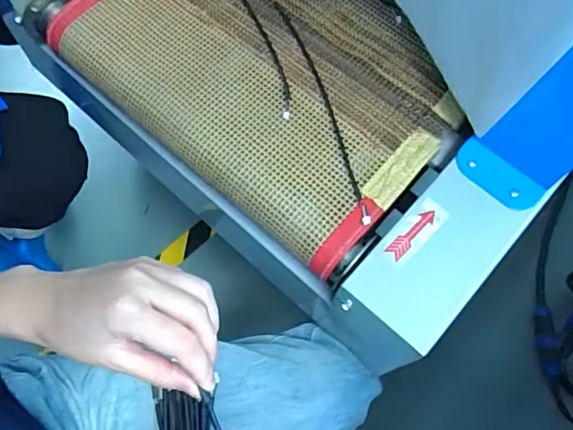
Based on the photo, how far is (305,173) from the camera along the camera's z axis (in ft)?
1.590

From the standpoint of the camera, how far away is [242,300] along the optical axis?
105.9 cm

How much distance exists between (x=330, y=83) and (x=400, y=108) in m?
0.073

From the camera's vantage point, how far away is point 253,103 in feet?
1.684

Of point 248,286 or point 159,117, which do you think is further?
point 248,286

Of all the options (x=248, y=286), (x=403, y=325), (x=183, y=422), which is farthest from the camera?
(x=248, y=286)

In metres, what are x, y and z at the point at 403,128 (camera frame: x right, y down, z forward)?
(0.112, -0.083, 0.504)

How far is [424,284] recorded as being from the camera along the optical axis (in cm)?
43.8

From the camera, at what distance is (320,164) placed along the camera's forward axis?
487 mm

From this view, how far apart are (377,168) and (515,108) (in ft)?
0.407

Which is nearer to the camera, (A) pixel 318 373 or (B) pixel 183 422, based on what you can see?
(B) pixel 183 422

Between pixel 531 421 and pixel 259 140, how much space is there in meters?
0.793

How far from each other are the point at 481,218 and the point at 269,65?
0.250 meters

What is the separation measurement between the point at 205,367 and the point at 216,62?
33.9 cm

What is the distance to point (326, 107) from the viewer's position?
20.01 inches

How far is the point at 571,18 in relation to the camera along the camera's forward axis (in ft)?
1.147

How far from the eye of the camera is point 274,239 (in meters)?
0.489

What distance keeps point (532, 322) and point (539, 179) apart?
662 mm

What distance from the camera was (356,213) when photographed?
1.524 feet

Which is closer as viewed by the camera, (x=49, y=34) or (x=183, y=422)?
(x=183, y=422)

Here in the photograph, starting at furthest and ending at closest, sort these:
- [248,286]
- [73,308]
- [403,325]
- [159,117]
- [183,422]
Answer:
[248,286], [159,117], [183,422], [403,325], [73,308]

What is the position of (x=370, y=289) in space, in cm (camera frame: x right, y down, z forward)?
(6.9, 6.1, 43.4)

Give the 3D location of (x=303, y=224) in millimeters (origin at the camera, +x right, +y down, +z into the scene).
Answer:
(15, 8, 473)
